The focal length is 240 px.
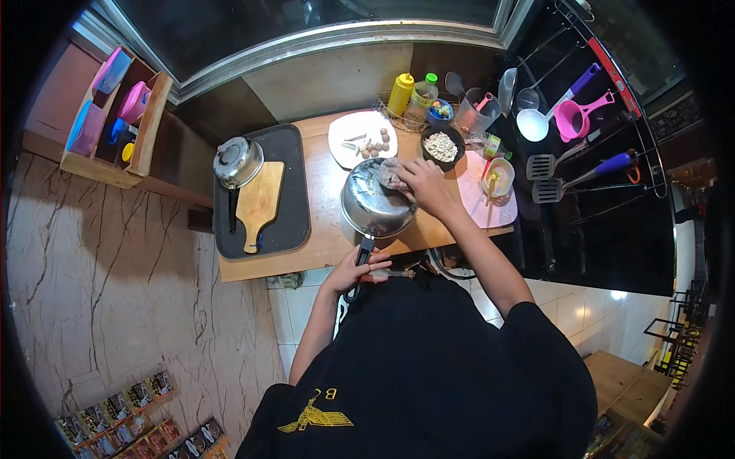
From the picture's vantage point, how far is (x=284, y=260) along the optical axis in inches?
27.69

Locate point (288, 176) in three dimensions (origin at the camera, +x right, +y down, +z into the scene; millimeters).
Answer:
(-249, -211, 725)

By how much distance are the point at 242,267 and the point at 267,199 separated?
236 millimetres

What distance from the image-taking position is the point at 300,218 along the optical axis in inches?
27.83

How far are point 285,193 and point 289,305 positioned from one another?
910 millimetres

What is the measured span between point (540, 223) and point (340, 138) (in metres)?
0.691

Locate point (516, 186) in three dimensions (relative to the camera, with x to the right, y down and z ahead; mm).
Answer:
(530, -190, 677)

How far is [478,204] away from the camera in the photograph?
2.370 feet

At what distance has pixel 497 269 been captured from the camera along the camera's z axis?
37.4 centimetres

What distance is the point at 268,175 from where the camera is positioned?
70.5 centimetres

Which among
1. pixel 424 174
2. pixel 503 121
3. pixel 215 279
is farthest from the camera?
pixel 215 279

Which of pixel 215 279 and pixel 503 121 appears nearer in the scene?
pixel 503 121

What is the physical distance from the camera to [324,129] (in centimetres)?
73.8

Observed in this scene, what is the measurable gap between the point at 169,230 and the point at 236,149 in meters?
0.400

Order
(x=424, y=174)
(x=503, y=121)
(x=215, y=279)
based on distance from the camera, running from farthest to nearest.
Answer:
(x=215, y=279) > (x=503, y=121) > (x=424, y=174)

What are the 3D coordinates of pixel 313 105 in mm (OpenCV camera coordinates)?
(-182, -484, 727)

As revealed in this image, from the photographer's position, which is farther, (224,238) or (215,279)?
(215,279)

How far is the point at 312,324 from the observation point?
439mm

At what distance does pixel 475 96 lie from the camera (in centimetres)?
66.2

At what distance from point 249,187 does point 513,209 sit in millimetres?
911

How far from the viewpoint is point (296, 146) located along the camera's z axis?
0.735 metres

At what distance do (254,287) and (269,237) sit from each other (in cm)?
73.9
